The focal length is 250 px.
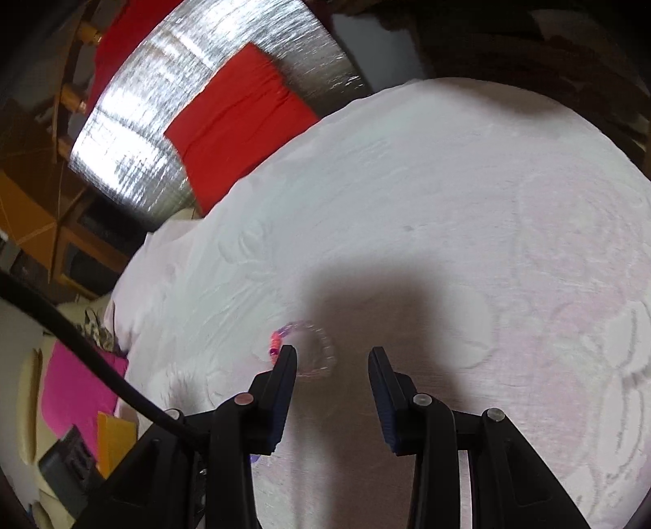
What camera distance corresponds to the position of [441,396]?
0.121 meters

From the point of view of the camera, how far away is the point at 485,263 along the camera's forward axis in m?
0.139

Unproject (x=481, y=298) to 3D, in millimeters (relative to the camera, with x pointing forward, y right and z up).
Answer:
(132, 92, -8)

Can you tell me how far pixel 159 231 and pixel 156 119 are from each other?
0.435m

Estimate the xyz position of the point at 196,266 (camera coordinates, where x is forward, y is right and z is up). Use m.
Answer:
(0.393, -0.233, 0.034)

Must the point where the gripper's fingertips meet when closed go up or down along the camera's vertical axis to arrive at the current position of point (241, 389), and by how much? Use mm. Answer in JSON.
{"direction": "down", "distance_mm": 55}

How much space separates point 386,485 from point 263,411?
0.099 metres

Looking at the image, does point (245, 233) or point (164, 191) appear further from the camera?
point (164, 191)

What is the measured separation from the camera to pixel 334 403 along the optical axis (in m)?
0.152

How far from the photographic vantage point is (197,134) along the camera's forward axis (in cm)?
56.1

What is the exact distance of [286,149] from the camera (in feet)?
1.413

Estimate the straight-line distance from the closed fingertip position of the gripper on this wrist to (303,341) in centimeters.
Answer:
6.4

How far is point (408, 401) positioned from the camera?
0.253ft

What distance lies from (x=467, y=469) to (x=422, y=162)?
0.813ft

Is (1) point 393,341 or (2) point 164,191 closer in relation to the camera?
(1) point 393,341

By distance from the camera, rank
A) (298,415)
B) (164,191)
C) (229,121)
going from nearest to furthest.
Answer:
1. (298,415)
2. (229,121)
3. (164,191)

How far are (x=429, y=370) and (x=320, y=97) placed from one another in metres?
0.817

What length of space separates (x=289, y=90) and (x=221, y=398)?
684mm

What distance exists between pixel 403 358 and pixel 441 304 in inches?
1.60

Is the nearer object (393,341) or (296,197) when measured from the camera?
(393,341)

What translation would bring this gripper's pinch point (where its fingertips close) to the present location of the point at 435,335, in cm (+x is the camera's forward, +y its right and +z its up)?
(1.0, 6.3, 0.7)

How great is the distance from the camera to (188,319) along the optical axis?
0.317 metres

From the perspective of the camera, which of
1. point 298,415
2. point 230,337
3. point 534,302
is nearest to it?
point 534,302

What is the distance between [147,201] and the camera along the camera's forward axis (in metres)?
0.780

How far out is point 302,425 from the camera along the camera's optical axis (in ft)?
0.511

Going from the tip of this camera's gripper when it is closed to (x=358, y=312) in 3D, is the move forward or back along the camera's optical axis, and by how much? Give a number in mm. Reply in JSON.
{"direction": "forward", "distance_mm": 46}

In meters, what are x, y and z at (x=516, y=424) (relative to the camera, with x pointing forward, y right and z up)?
(0.089, 0.098, -0.073)
